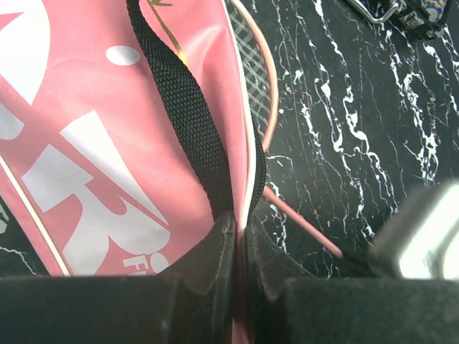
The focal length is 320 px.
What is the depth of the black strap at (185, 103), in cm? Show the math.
Real span: about 2.0 cm
Edges: (167, 111), (203, 96)
Span in the image = sqrt((203 - 167)^2 + (111 - 96)^2) = 39 px
Depth = focal length * real span / span in the image = 320 * 2.0 / 39 = 16.4 cm
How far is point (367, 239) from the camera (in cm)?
47.8
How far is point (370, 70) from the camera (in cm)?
47.1
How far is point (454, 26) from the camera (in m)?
0.563
